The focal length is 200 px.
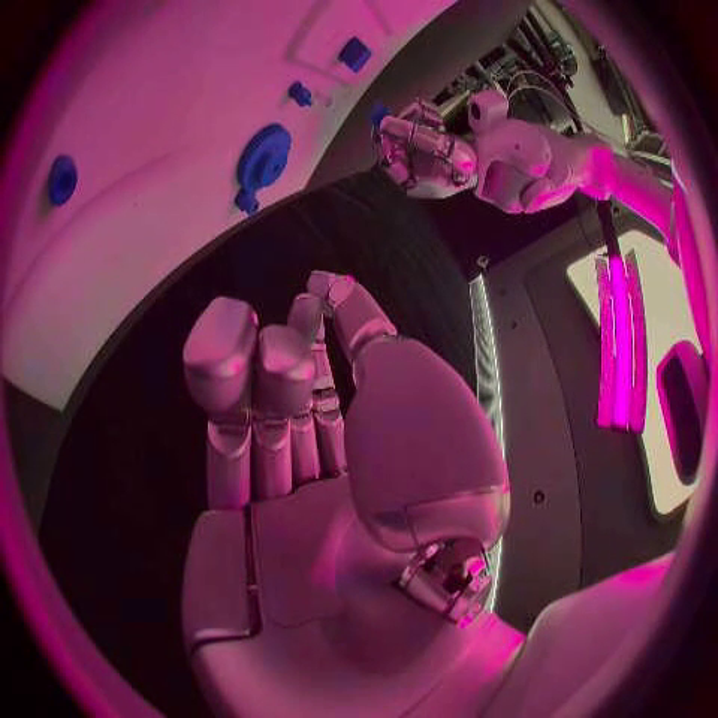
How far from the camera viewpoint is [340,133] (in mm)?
233

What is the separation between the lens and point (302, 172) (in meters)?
0.245

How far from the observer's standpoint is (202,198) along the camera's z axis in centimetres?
11.8

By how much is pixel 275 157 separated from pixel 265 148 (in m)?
0.014

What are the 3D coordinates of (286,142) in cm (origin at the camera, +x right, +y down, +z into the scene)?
(-6.2, -16.1, 14.0)

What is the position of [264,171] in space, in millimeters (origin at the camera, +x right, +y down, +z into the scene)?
(-81, -136, 141)

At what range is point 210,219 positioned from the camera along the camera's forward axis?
14.6 cm

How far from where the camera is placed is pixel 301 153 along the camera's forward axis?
20.0 centimetres

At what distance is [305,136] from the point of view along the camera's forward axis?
6.92 inches

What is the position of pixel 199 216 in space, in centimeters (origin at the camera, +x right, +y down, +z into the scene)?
(-13.6, -10.1, 13.0)

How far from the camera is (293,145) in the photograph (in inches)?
6.82

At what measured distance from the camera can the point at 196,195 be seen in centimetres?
11.0

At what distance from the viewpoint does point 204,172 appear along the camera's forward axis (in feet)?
0.330
